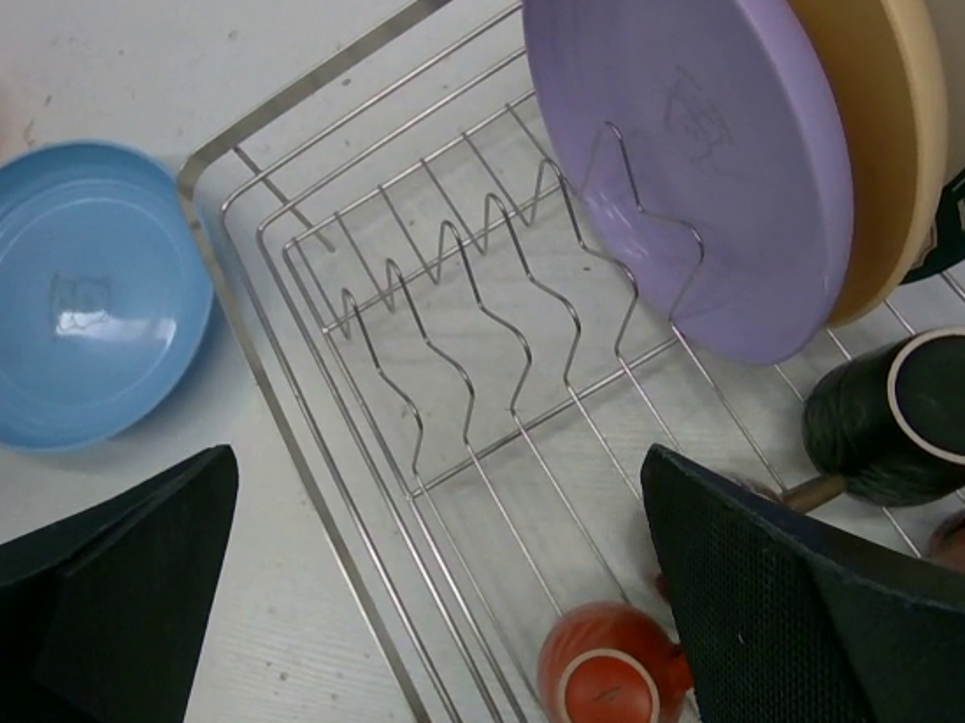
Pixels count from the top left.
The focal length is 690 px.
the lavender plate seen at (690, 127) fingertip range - 17.8 centimeters
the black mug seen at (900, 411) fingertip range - 18.6 centimeters
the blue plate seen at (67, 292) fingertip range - 41.1 centimeters
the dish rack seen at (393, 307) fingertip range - 26.9 centimeters
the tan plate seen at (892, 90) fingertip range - 16.7 centimeters
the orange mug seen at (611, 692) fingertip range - 17.0 centimeters
